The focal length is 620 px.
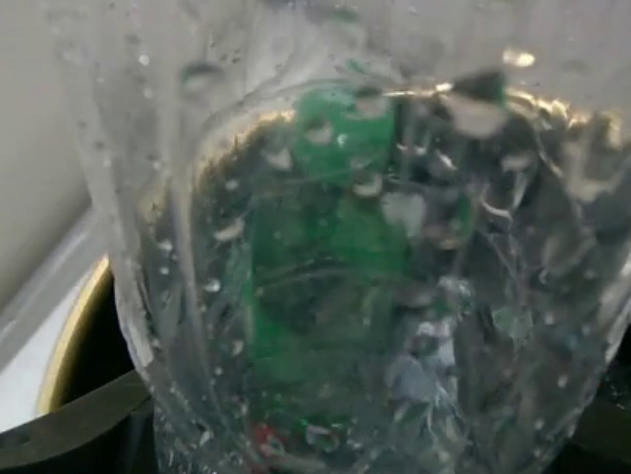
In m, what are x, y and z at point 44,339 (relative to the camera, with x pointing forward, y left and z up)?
(0.534, 0.223, -0.085)

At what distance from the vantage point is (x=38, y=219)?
1.825 feet

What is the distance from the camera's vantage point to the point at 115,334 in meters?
0.22

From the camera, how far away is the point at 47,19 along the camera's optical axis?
0.45 metres

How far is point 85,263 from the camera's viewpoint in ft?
1.79

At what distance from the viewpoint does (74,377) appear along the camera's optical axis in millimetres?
205

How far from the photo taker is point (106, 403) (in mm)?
93

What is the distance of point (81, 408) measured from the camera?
92mm

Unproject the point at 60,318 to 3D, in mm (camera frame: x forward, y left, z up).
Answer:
(535, 210, -68)

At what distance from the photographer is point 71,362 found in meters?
0.20

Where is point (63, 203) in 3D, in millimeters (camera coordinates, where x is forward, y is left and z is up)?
(565, 219, 29)

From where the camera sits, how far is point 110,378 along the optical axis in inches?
8.62
